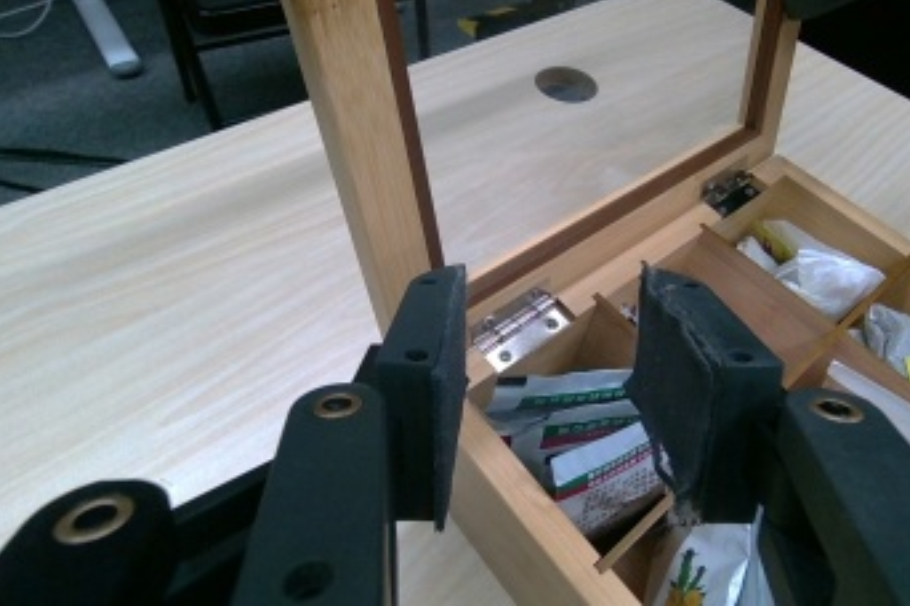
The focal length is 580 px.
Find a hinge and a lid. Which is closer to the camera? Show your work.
Hinge: pixel (514, 330), depth ≈ 21.3 cm
Lid: pixel (610, 83), depth ≈ 27.9 cm
Compare the depths: 21.3 < 27.9
Closer to the camera: hinge
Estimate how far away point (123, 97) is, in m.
1.335
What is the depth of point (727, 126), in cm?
27.9
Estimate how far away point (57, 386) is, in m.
0.257
